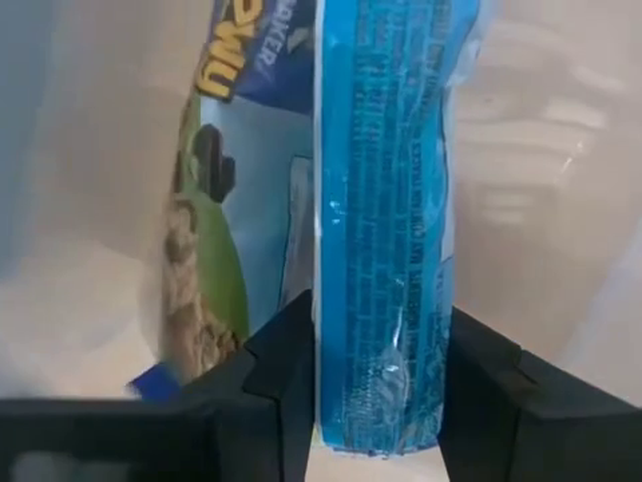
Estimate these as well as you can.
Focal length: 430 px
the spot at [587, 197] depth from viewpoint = 11 cm.
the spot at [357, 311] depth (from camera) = 8 cm.
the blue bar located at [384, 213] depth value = 7 cm.
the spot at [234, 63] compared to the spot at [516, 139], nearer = The spot at [234, 63].
